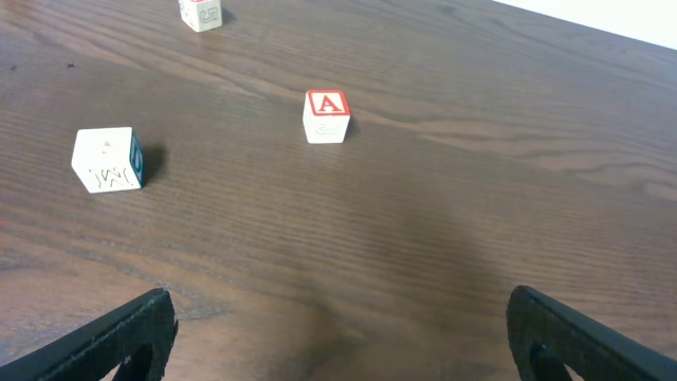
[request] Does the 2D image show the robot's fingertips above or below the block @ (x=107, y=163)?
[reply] below
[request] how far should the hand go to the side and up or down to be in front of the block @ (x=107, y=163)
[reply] left 13.6 centimeters, then up 0.1 centimeters
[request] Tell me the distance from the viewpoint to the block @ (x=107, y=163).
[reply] 20.2 centimeters
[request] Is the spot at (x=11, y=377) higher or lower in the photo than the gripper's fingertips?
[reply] lower
